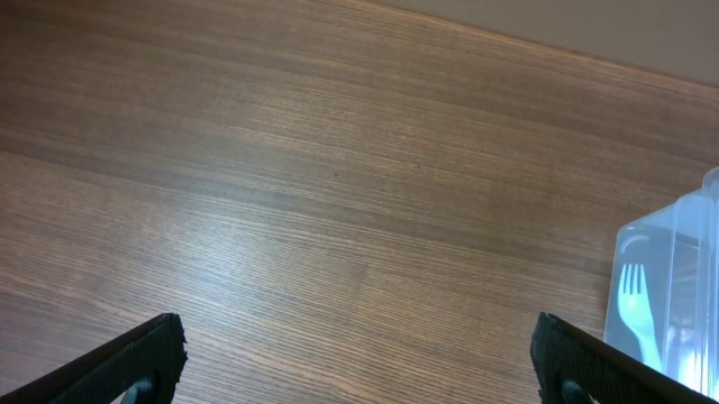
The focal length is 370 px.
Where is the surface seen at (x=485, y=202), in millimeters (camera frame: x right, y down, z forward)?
(112, -1, 327)

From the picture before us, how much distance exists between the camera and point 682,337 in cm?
21.0

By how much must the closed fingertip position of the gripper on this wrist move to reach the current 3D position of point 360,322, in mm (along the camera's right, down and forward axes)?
(0, 61, 193)

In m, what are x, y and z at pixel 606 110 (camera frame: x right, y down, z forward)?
(0.248, -0.094, 0.366)

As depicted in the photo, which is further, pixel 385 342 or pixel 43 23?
pixel 43 23

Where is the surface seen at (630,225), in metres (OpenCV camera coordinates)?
(0.224, 0.018, 0.299)

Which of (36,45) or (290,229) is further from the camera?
(36,45)

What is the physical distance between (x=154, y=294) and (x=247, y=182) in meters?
0.118

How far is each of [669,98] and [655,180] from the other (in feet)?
0.333

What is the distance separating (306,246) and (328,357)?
90 millimetres

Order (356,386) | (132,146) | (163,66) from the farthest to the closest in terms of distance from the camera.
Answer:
(163,66) → (132,146) → (356,386)

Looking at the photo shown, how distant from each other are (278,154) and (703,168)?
1.330 feet

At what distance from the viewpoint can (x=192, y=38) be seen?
0.381 metres

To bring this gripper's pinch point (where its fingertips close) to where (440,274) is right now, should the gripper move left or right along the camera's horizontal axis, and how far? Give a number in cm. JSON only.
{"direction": "right", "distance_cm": 6.8}

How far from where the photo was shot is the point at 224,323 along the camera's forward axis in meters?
0.284

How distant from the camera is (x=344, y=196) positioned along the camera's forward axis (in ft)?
1.065

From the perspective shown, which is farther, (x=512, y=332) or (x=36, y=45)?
(x=36, y=45)

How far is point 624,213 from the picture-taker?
0.328 m

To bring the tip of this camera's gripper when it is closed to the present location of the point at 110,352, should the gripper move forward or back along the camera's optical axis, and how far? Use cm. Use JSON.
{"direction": "back", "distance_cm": 2.5}

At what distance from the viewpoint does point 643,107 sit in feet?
1.208

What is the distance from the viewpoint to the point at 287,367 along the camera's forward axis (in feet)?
0.902

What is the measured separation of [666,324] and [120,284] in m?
0.390

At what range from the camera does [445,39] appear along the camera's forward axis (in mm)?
391

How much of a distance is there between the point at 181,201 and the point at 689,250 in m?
0.376

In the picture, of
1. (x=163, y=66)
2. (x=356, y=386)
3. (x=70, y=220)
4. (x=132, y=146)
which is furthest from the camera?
(x=163, y=66)

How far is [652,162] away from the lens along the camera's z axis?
1.137 ft

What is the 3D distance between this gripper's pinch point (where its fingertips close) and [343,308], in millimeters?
203
